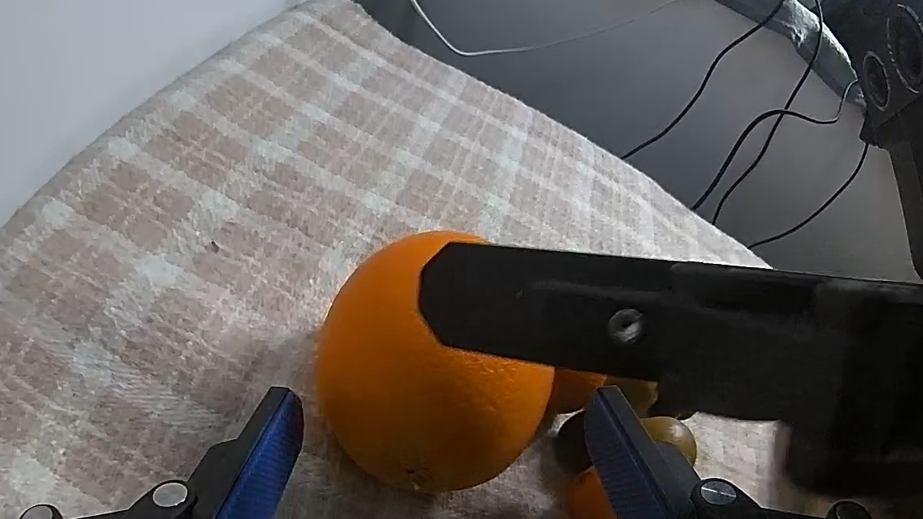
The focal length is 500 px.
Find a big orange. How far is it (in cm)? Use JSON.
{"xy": [422, 374], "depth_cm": 10.1}
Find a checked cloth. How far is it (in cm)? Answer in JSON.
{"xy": [172, 213], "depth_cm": 15.4}
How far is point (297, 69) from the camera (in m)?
0.236
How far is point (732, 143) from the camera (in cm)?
43.6
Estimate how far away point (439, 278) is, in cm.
8.6
